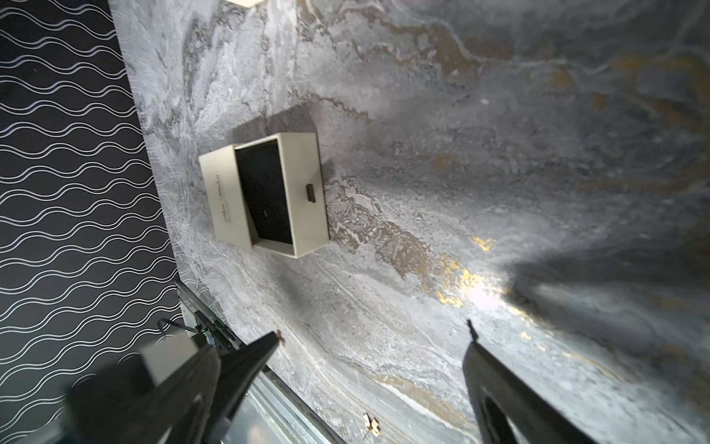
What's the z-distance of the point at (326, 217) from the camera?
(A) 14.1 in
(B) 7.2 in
B

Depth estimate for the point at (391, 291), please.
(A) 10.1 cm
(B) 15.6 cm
B

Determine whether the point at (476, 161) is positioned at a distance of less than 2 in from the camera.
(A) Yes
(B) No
B

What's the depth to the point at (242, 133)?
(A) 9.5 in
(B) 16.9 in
A

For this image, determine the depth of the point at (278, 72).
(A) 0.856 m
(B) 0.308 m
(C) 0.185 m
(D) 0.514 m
C

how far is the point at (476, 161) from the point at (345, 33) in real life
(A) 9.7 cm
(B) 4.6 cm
A

